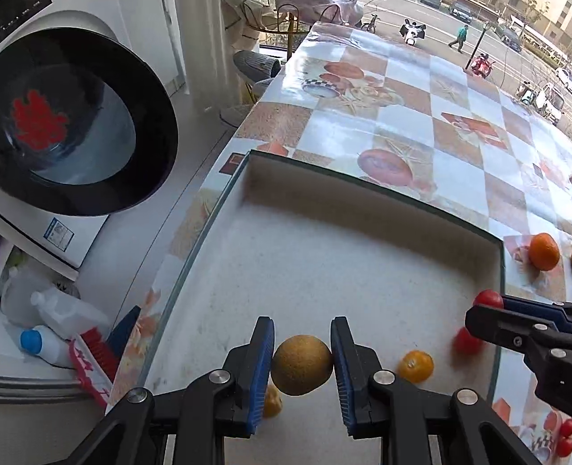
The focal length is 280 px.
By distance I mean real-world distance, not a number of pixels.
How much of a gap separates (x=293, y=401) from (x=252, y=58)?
3.166 feet

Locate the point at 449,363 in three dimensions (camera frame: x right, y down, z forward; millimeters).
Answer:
(118, 93, 157)

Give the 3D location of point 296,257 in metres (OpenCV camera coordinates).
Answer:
(0.007, 0.018, 0.192)

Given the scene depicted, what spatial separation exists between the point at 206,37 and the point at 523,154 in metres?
0.971

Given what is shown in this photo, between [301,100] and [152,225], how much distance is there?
741 mm

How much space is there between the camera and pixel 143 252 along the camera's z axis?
799mm

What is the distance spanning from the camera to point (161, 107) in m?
0.383

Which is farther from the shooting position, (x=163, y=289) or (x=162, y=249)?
(x=162, y=249)

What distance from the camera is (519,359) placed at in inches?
6.07

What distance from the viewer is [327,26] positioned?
36.7 cm

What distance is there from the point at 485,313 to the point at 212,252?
0.566 ft

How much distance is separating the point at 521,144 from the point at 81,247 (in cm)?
111.5

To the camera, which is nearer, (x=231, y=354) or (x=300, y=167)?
(x=231, y=354)

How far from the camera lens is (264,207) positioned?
0.695ft

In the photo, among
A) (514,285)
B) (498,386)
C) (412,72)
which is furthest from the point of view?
(412,72)

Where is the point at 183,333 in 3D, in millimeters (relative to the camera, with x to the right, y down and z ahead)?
(-69, 65, 165)

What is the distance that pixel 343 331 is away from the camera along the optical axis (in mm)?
105

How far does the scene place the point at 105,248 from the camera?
2.604 feet

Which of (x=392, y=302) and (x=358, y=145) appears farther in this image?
(x=358, y=145)

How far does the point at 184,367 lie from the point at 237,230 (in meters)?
0.105

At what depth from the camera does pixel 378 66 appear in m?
0.329

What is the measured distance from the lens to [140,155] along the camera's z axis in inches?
18.52

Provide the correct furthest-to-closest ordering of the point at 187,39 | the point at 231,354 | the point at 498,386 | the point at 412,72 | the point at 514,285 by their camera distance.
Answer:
the point at 187,39 > the point at 412,72 > the point at 514,285 > the point at 498,386 > the point at 231,354
